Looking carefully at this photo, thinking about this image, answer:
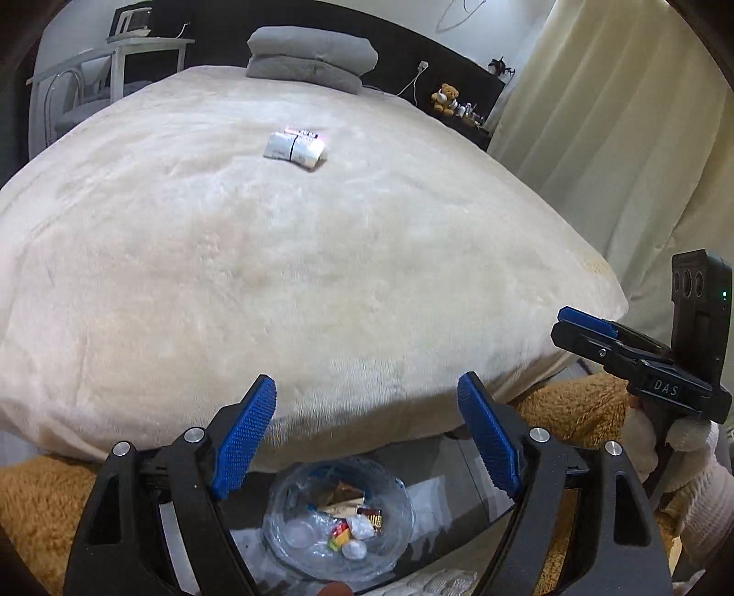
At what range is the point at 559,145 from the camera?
127.9 cm

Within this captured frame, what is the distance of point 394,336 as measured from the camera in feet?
0.738

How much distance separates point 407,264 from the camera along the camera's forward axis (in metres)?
0.269

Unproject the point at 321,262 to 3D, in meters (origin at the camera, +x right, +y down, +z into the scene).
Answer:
(-0.039, -0.037, 0.231)

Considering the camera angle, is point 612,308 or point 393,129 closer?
point 612,308

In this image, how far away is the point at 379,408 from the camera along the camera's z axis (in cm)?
20.6

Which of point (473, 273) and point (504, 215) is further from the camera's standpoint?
point (504, 215)

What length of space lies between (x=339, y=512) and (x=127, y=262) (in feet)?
1.818

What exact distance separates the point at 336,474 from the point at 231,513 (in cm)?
24.5

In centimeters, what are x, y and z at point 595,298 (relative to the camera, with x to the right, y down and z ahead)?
(46.8, -1.6, 44.8)

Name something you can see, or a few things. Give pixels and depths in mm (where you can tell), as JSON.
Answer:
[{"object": "pink carton", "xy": [296, 147], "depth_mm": 317}, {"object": "clear-lined bin", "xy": [278, 504]}, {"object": "curtain", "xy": [620, 138]}, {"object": "brown shaggy rug", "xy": [573, 407], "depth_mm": 297}, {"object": "teddy bear", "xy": [444, 96], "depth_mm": 1643}]

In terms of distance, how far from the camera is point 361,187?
333 mm

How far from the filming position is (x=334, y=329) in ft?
0.679

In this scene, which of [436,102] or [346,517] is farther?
[436,102]

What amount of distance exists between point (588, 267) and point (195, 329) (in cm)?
73.3

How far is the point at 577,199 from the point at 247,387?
1647 mm

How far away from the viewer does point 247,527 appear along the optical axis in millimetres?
398

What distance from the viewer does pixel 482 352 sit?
25.8 centimetres
